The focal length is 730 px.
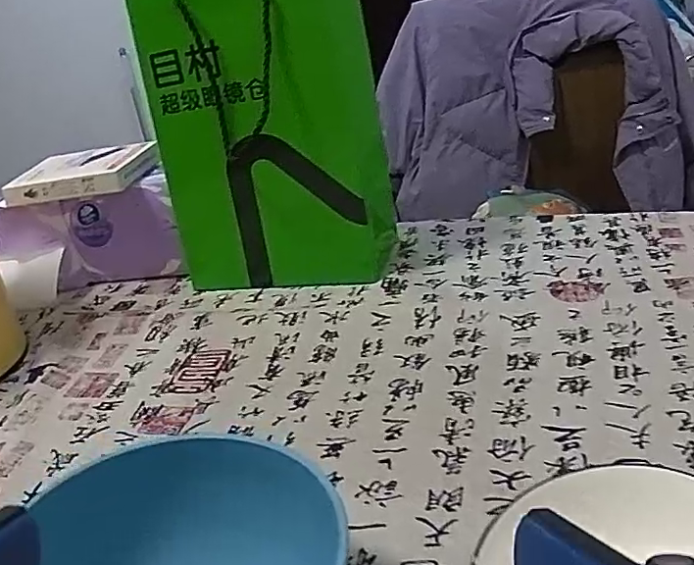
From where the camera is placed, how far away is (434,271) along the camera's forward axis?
620 mm

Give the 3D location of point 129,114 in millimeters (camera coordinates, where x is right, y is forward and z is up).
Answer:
(-900, 2931, 720)

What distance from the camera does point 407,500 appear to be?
0.37 meters

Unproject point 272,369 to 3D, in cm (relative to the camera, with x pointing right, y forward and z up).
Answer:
(-5.2, 51.2, -6.1)

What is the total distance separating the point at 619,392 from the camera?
1.386 feet

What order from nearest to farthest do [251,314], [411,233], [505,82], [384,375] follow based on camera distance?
[384,375] → [251,314] → [411,233] → [505,82]

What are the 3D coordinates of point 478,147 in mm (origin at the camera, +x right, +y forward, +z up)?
(222, 1202, 227)

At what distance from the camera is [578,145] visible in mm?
1175

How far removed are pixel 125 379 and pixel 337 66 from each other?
0.29 metres

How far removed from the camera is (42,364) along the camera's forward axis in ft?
1.83

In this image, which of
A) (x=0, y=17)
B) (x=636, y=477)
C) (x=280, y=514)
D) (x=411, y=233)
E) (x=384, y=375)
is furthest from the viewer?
(x=0, y=17)

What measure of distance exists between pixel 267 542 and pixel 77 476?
9.2 cm

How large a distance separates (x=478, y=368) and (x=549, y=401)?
0.06 m

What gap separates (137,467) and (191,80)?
1.189 ft

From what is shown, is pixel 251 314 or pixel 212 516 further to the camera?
pixel 251 314

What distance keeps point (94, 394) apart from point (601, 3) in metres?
1.02

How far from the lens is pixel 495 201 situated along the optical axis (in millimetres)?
1044

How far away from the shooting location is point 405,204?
1257 millimetres

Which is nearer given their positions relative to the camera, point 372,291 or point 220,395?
point 220,395

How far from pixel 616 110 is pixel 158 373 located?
0.91 meters

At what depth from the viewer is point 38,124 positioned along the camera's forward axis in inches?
118.86

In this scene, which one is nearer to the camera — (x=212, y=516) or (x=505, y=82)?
(x=212, y=516)

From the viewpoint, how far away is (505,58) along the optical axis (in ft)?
3.86
